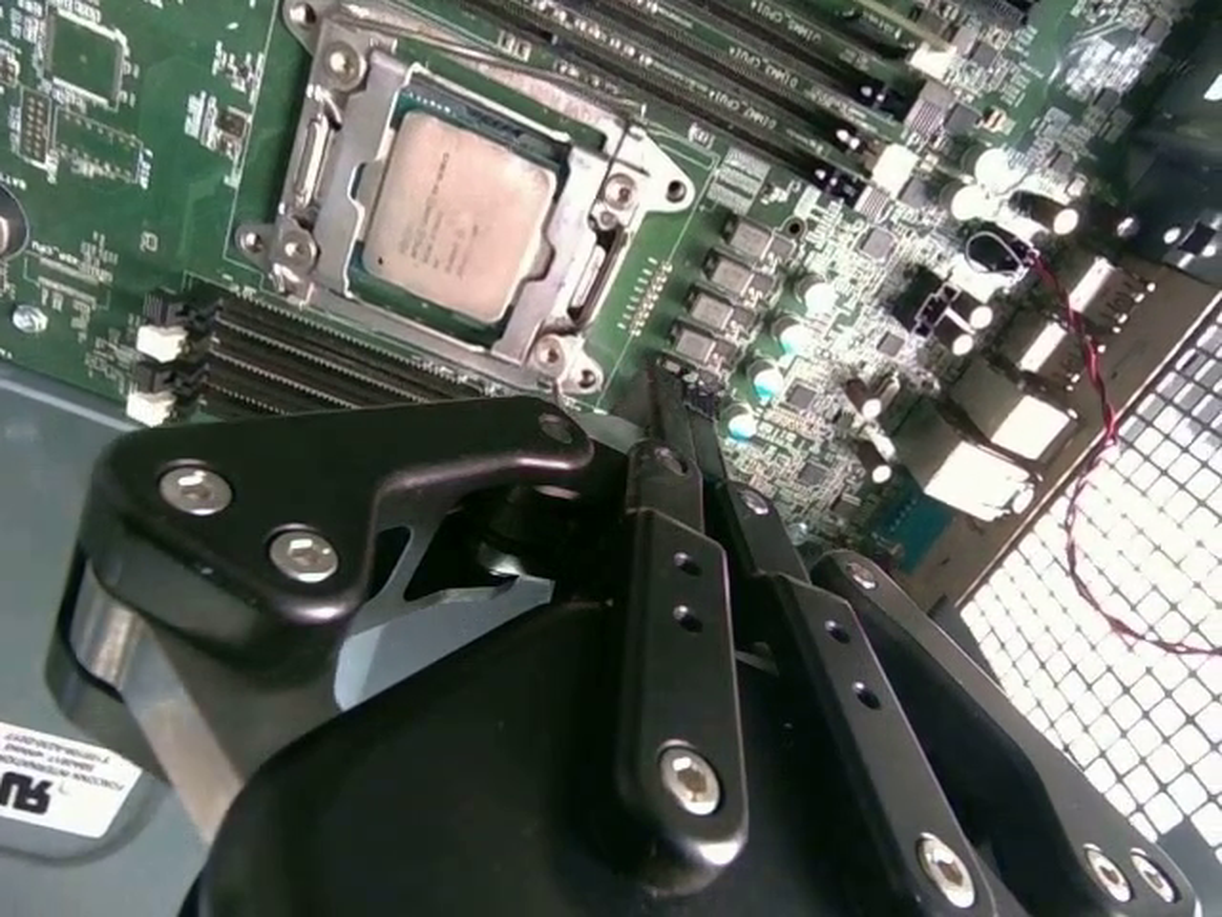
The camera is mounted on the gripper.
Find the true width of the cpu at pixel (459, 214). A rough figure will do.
The real width of the cpu at pixel (459, 214) is roughly 4 cm.
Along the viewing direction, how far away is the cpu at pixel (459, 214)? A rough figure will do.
In this image, the depth of the cpu at pixel (459, 214) is roughly 18 cm.
